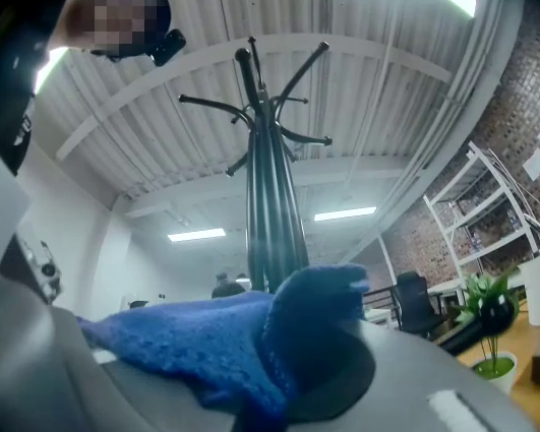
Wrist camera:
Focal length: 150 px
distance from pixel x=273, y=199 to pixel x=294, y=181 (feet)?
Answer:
Approximately 7.1 feet.
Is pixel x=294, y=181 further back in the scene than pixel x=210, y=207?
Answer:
No.
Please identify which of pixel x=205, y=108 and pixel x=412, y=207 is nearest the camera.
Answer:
Pixel x=205, y=108.
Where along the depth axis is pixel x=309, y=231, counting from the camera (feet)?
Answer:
Approximately 13.1 feet.
